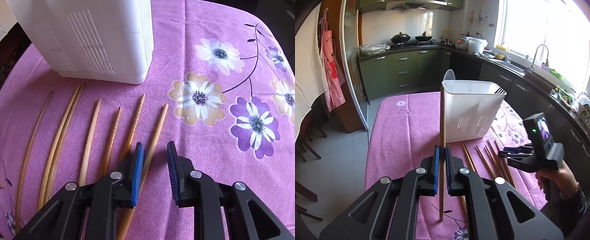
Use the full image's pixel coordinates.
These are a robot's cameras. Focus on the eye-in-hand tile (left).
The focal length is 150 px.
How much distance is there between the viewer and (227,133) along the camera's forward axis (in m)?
0.129

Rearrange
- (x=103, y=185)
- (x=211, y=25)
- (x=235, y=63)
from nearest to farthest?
(x=103, y=185) < (x=235, y=63) < (x=211, y=25)

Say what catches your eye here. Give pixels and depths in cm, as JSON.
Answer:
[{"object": "fuzzy pink flowered cloth", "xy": [172, 33], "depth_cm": 19.5}]

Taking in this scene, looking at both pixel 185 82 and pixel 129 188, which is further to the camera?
pixel 185 82

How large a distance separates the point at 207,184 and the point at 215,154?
0.203ft

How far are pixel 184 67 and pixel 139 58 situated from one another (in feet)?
0.219

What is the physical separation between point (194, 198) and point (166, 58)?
16.1 centimetres

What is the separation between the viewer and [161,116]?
14.1cm

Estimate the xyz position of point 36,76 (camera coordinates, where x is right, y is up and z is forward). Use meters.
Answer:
(-0.197, 0.073, 0.196)

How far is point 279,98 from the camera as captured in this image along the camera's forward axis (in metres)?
0.135

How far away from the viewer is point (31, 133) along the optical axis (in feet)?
0.499

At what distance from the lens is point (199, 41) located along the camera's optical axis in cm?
18.4

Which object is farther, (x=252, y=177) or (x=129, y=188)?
(x=252, y=177)

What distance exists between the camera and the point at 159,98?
15.1 centimetres

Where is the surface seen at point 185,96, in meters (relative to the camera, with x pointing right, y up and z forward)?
(0.040, 0.024, 0.149)

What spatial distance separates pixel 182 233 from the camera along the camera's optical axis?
3.83 inches

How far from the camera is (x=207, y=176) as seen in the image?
76 millimetres

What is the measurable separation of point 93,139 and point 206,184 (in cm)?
11.3
